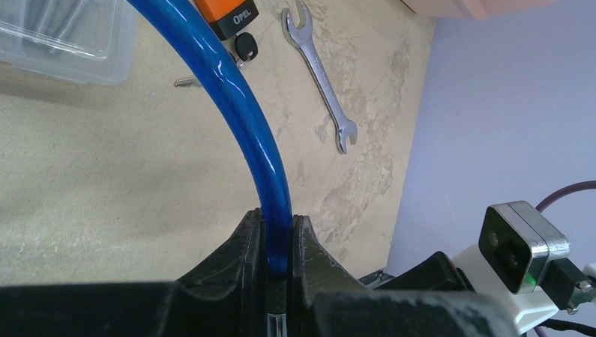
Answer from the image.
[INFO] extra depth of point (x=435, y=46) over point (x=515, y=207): 21.5 inches.
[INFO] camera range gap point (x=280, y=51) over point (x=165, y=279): 2.3 inches.
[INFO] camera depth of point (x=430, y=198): 28.3 inches.
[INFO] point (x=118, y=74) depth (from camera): 7.2 inches.
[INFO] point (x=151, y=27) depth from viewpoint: 9.1 inches.
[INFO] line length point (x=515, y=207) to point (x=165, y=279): 10.8 inches.
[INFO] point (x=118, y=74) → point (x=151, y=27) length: 2.7 inches.
